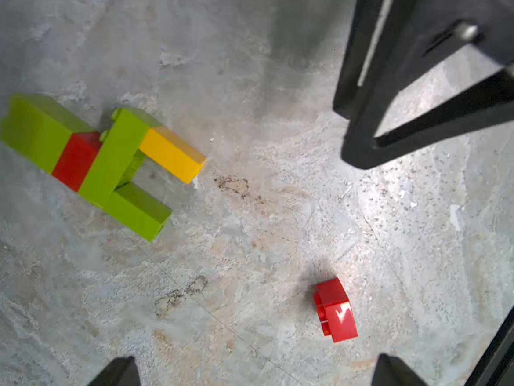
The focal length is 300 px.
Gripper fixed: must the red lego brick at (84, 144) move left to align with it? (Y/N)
N

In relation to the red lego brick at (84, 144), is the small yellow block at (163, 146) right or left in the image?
right

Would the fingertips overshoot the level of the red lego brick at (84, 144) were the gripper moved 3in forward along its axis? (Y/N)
N

